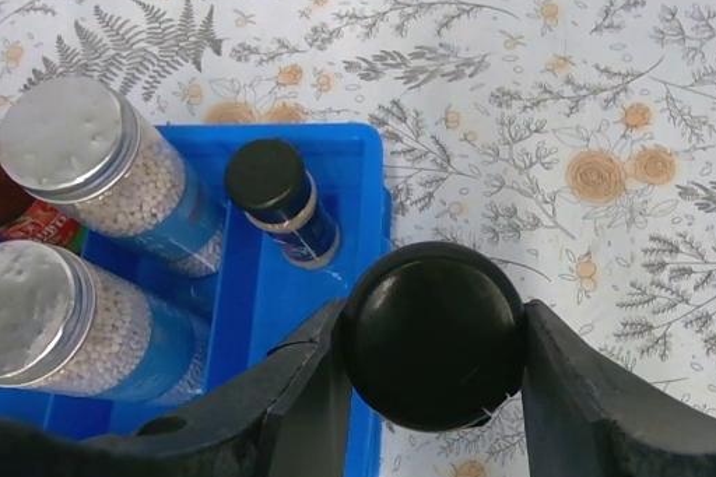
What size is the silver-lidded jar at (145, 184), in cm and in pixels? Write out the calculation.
True span ≈ 12.5 cm
Endpoints: (11, 107), (223, 230)
Span in pixels = √((223 − 11)² + (230 − 107)²) = 245 px
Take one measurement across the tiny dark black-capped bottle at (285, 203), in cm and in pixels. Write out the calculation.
True span ≈ 3.8 cm
Endpoints: (260, 228), (312, 179)
Span in pixels = √((312 − 260)² + (228 − 179)²) = 71 px
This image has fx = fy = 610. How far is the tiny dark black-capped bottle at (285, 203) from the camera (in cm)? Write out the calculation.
Depth = focal length × true span / span in pixels = 610 × 3.8 / 71 = 32.6 cm
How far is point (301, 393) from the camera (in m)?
0.09
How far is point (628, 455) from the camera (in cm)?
6.1
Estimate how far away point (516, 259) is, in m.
0.40
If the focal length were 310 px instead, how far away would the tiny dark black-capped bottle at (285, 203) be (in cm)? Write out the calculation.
Depth = focal length × true span / span in pixels = 310 × 3.8 / 71 = 16.6 cm
